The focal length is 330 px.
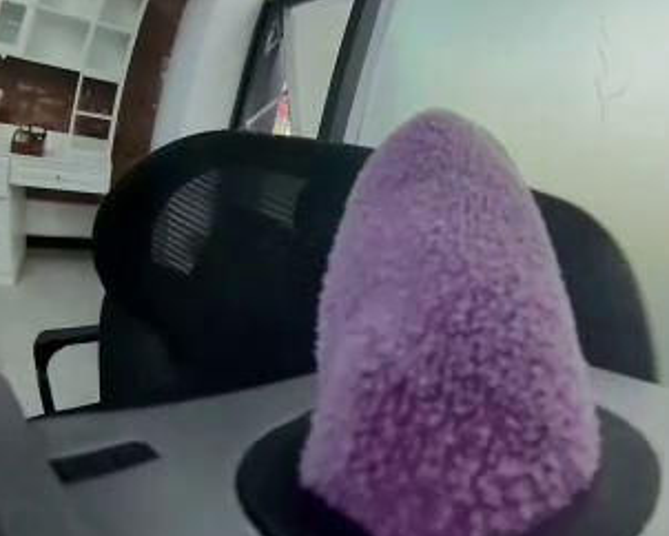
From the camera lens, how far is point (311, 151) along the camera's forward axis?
201 millimetres

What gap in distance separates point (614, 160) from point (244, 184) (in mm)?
737

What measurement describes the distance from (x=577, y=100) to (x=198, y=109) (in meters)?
1.80

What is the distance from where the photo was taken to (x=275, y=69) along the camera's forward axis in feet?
5.80

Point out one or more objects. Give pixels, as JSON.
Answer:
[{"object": "cloth", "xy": [446, 335]}]

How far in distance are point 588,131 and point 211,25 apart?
1.86 metres

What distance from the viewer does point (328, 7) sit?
4.412 feet

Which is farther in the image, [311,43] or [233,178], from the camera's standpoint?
[311,43]

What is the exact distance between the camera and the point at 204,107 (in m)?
1.73

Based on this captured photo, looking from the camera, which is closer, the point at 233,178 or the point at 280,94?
the point at 233,178

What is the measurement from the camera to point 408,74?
96.8 centimetres

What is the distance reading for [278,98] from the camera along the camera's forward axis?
1863 millimetres

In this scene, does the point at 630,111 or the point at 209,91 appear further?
the point at 209,91

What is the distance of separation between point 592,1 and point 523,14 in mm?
195

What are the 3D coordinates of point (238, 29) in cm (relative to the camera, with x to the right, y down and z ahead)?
(-62.0, -124.0, 161.2)

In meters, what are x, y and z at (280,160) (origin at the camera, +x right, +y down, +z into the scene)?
(-0.037, -0.066, 0.214)

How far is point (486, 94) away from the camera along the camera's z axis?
75.5 cm

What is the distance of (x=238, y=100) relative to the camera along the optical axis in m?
1.80
